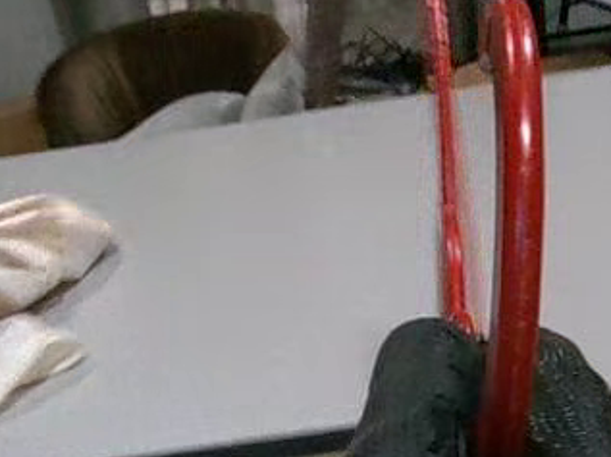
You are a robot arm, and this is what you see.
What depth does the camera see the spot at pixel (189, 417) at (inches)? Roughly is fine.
16 inches.
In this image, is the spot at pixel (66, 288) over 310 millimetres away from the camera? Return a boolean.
True
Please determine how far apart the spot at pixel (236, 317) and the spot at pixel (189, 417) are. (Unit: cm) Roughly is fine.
11 centimetres.
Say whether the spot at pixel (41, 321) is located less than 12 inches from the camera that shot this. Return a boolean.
False
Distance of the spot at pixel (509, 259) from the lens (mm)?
66 millimetres.
